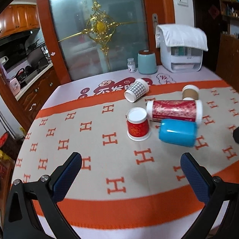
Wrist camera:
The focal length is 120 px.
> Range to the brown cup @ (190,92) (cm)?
38.8 cm
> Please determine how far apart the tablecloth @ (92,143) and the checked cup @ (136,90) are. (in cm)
25.6 cm
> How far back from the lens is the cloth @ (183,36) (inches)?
18.1 in
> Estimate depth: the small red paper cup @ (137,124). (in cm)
30.3 cm
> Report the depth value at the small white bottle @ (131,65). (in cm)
66.7 cm
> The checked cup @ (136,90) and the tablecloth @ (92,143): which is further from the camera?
The checked cup
